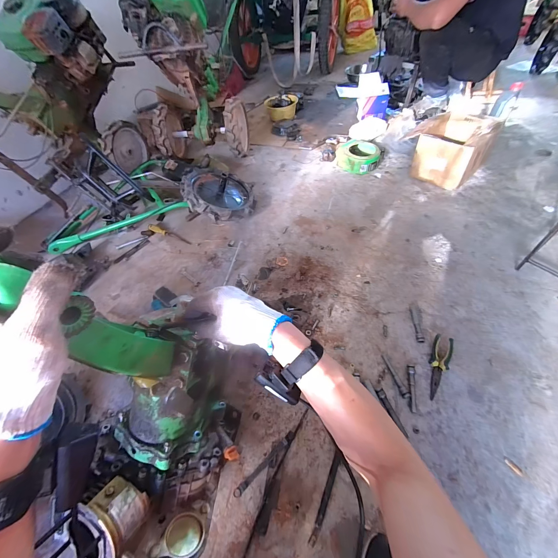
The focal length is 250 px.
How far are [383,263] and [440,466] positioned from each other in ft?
2.19

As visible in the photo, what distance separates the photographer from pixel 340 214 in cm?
124.8

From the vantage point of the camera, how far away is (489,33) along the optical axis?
1452 millimetres

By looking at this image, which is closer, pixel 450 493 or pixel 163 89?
pixel 450 493

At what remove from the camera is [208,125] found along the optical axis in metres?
1.42

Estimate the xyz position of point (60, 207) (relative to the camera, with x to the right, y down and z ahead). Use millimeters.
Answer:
(-1110, -365, 1281)

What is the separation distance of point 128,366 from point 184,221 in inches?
39.28

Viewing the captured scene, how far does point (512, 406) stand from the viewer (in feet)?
2.29

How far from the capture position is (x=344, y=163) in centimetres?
145.2

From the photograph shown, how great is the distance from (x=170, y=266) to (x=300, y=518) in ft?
3.02

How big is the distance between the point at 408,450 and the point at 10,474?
38.7cm

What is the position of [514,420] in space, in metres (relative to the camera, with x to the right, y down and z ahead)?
(0.623, 0.375, 0.679)

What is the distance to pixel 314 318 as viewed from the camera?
91.2 centimetres

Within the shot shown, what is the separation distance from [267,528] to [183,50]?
5.625 ft

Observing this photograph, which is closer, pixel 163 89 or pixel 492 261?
pixel 492 261

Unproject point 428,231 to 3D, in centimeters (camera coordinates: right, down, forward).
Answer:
(67.1, -21.4, 114.6)

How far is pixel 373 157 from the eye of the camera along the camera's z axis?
1377 mm

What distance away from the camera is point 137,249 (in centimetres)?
112.7

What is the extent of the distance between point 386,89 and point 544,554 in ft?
6.91

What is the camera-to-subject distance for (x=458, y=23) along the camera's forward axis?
4.813 feet

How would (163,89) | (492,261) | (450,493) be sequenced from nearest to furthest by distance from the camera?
(450,493) < (492,261) < (163,89)

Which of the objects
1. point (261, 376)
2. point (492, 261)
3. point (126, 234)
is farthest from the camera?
point (126, 234)

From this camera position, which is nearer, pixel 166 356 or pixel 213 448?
pixel 166 356
